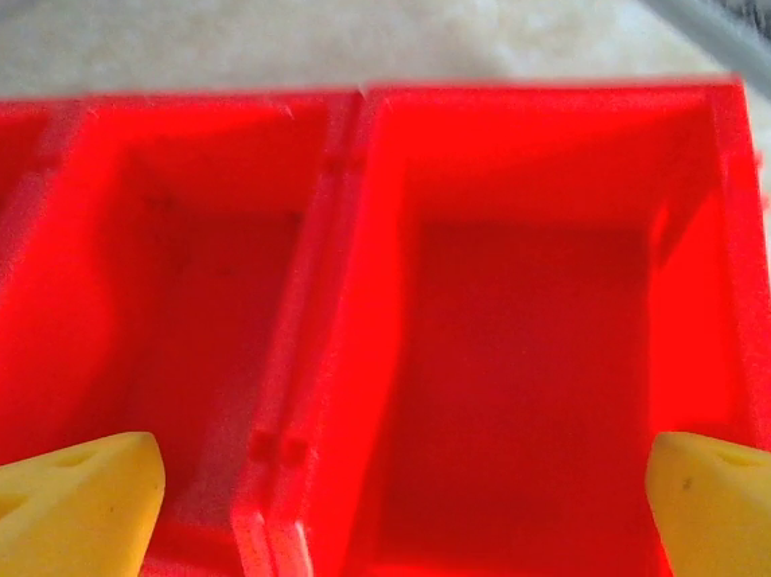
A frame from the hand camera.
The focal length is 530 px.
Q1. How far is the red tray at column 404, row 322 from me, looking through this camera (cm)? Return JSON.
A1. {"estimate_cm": 21.7}

